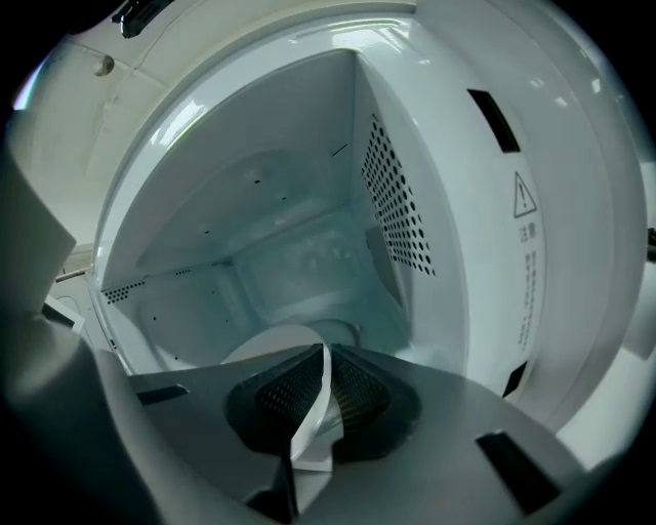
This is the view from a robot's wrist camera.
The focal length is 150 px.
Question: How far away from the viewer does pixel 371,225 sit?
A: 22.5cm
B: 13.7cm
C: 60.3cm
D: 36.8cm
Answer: B

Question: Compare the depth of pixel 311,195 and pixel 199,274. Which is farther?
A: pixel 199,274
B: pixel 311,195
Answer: A

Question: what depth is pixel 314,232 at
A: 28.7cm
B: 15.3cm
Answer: A

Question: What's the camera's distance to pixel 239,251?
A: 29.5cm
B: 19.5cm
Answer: A

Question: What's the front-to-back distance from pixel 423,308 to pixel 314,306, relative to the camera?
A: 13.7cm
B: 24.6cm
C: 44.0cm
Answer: B

